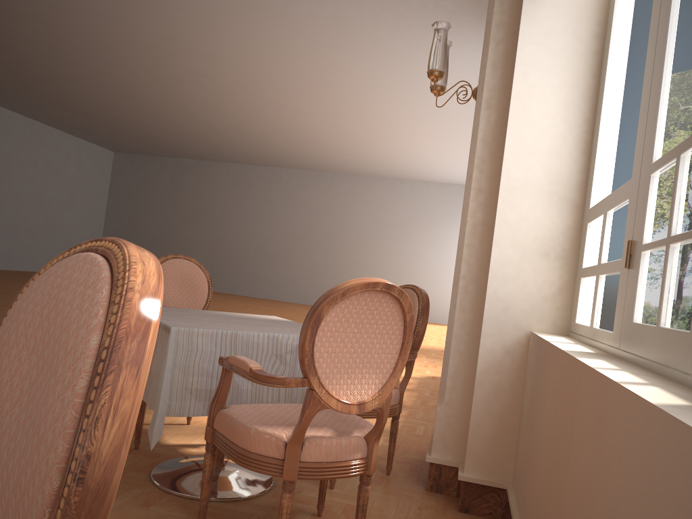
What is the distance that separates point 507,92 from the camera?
2.75 metres

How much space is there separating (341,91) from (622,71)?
8256mm

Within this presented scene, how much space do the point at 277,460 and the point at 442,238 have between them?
15641 millimetres

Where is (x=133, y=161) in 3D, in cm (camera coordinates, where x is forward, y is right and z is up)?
(1918, -680, 338)

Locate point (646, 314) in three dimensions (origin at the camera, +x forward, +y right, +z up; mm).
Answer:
(1466, 735, -117)

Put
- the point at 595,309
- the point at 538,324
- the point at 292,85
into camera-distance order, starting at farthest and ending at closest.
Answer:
the point at 292,85 > the point at 538,324 > the point at 595,309

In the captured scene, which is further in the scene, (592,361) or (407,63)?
(407,63)

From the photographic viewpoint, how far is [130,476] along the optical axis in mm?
2457

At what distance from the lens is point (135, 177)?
19138 millimetres

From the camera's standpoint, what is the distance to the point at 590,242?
2.30m

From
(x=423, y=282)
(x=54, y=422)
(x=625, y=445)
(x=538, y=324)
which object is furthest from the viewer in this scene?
(x=423, y=282)

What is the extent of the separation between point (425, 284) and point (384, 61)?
9.52 metres

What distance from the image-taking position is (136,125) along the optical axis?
48.5 feet

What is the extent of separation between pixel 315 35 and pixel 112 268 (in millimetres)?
7692

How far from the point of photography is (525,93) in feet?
8.39

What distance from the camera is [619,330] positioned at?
5.46ft

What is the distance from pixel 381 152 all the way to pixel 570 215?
1199 centimetres

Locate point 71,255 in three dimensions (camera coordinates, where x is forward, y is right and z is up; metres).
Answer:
(0.81, -0.37, 0.02)

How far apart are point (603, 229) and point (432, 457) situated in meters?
1.30

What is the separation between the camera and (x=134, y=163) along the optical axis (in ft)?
62.9

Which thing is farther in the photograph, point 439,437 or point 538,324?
point 439,437

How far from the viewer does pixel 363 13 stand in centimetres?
695

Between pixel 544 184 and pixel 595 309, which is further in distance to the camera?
pixel 544 184
